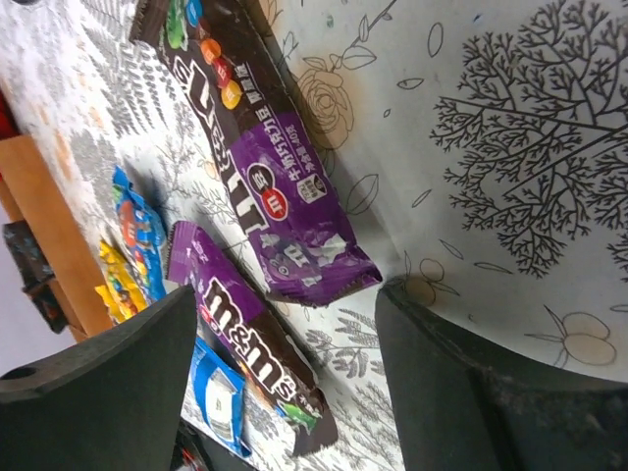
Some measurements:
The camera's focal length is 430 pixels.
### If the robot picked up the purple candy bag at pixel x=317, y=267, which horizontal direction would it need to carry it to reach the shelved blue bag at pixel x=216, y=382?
left

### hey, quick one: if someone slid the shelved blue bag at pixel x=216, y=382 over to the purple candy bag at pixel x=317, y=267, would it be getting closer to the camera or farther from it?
closer

